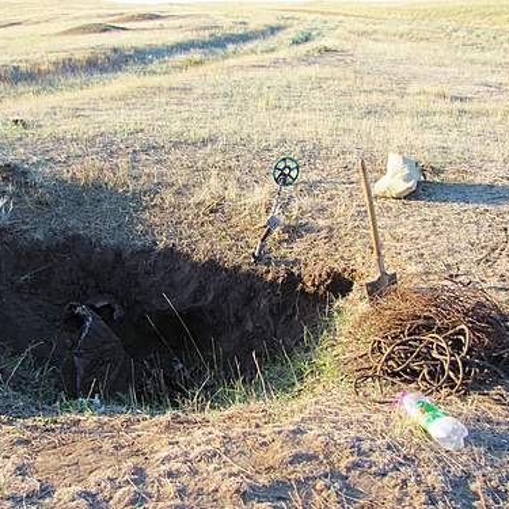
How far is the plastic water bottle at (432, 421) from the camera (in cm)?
318.9
